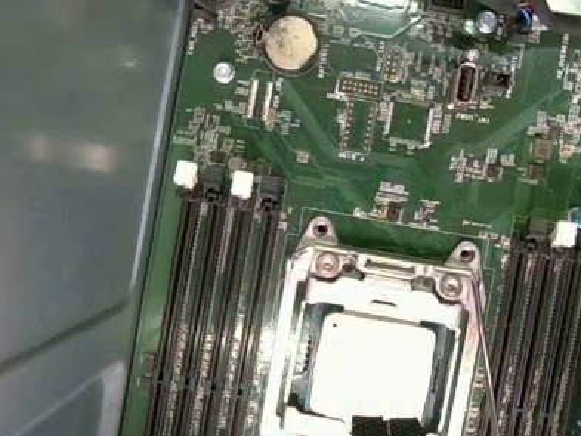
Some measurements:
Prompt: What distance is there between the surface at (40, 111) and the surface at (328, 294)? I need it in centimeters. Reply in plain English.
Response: Taking depth into account, the surface at (40, 111) and the surface at (328, 294) are 11.9 cm apart.

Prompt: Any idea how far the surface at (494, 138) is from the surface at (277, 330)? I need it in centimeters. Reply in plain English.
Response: distance from the surface at (494, 138) to the surface at (277, 330) is roughly 11.0 cm

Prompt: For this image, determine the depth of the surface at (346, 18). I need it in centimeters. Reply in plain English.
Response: The range from the camera to the surface at (346, 18) is 21.7 cm.

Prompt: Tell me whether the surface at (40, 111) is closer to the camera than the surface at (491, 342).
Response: yes

